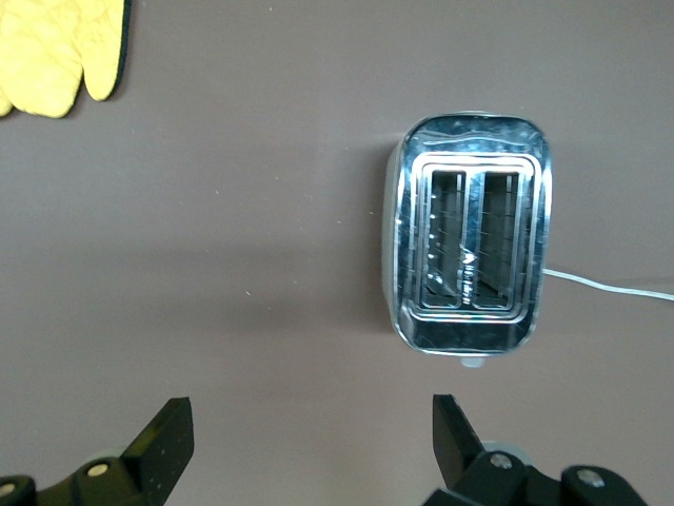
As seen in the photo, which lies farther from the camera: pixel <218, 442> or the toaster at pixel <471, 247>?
My answer is pixel <218, 442>.

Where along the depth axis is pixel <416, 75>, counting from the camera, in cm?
It's 56 cm away.

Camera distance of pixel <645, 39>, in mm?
The camera is 538 mm from pixel <645, 39>.

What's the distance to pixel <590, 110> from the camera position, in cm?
Its depth is about 55 cm.

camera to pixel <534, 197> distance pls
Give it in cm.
The depth is 40 cm.

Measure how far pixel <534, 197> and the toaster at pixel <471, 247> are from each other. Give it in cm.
Somewhere around 8 cm.

